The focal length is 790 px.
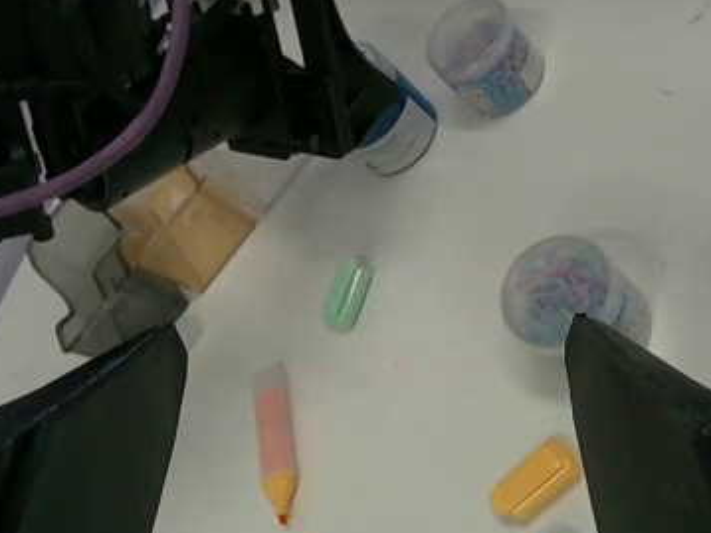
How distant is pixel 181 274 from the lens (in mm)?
608

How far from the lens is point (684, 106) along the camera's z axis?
1.370 feet

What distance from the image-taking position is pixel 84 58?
319 mm

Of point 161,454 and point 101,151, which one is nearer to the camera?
point 161,454

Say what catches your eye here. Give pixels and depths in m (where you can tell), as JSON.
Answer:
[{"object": "tub", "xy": [573, 290], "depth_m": 0.365}, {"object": "orange stick", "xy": [276, 438], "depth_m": 0.498}, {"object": "see-through container", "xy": [181, 230]}]

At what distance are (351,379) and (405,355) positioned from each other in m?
0.040

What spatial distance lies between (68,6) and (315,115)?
0.151 m

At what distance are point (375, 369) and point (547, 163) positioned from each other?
163mm

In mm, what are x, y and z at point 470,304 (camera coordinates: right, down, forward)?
(67, 22, 457)

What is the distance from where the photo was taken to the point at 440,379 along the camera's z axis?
449 millimetres

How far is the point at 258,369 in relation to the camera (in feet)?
1.803

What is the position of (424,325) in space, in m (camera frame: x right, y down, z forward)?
(0.042, 0.035, 0.472)

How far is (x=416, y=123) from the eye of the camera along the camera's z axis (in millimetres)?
509

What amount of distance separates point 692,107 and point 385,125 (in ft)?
0.596

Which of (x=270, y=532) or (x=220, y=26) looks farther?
(x=270, y=532)

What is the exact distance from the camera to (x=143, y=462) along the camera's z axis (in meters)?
0.128

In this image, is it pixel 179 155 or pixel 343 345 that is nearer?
pixel 179 155

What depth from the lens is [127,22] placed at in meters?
0.321
